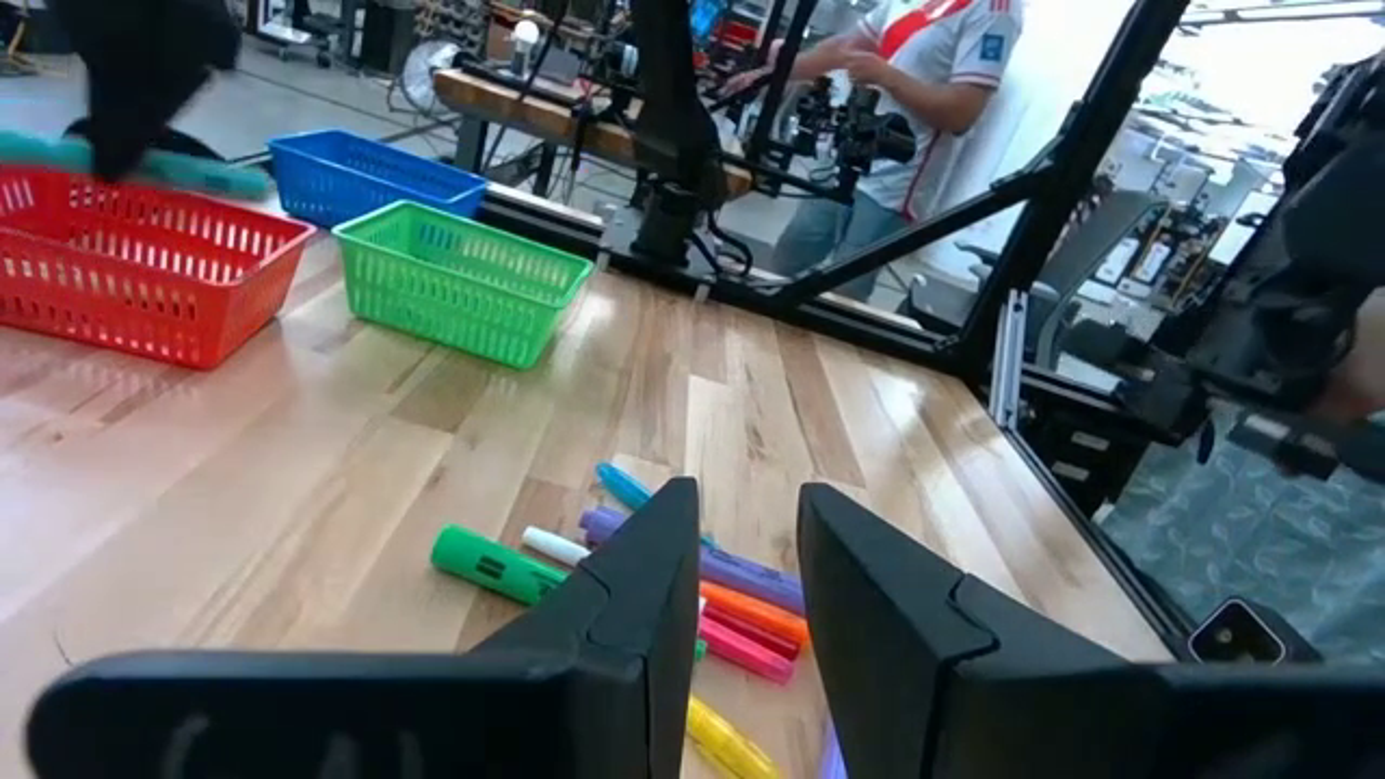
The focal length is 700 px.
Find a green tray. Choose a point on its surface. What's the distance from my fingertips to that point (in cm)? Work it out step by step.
Where the fingertips would meet: at (763, 520), depth ≈ 11.0 cm
Green tray: at (464, 284), depth ≈ 45.1 cm
Ahead = object depth - fingertip depth = 45.1 - 11.0 = 34.1 cm
Right of the fingertips ≈ -16.1 cm
Down from the fingertips ≈ -9.2 cm
Distance = √(ahead² + right² + down²) = √(34.1² + (-16.1)² + (-9.2)²) = 38.8 cm
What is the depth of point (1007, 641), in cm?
6.1
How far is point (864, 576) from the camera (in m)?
0.077
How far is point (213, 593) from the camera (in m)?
0.266
